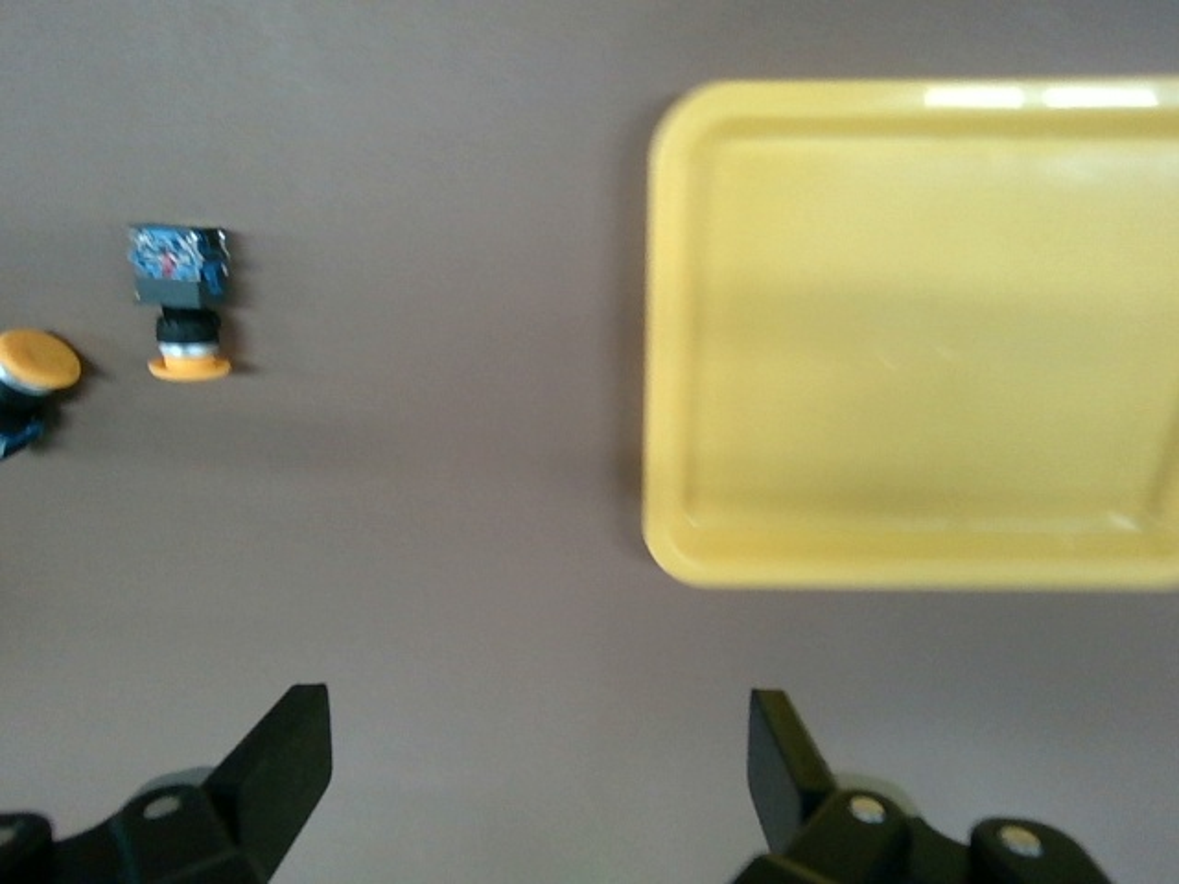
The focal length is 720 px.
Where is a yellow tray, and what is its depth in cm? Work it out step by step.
Position in the image: (922, 332)
Opposite edges: (910, 81), (910, 588)
Size in pixels = 588 − 81 = 507 px
Actual size ≈ 27.1 cm
Distance = focal length × actual size ÷ size in pixels = 720 × 27.1 ÷ 507 = 38.5 cm
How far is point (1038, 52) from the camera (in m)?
0.336
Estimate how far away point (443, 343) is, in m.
0.395
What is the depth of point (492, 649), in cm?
46.7
